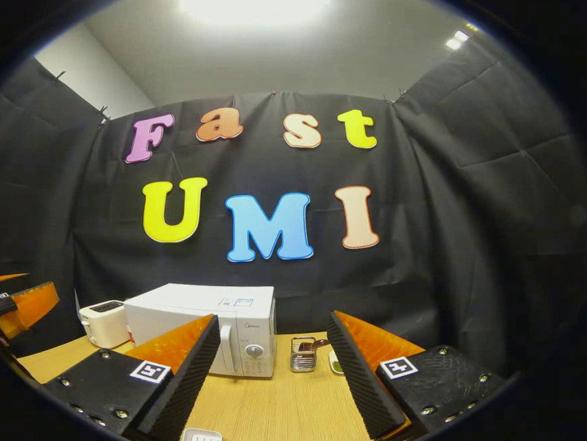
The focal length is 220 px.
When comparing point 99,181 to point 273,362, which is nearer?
point 273,362

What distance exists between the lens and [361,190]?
2.955 feet

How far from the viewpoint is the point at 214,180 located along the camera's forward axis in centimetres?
85.3

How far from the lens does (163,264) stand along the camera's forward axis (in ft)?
2.497

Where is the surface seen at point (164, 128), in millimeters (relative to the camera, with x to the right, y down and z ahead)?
(-661, -561, 885)

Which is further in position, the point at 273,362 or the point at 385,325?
the point at 385,325

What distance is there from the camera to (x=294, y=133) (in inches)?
36.88

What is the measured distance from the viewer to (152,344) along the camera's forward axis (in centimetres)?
8.3

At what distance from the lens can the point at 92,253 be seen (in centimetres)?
71.6

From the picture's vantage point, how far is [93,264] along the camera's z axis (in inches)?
27.74

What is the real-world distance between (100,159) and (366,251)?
1479mm

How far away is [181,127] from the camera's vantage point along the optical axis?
0.892 m

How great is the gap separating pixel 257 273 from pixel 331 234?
342 mm

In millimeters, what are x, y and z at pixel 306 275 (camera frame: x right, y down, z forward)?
(53, 241, 815)

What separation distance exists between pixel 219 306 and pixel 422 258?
824 mm

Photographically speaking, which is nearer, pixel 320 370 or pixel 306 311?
pixel 320 370

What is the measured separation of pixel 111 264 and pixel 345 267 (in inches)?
41.90
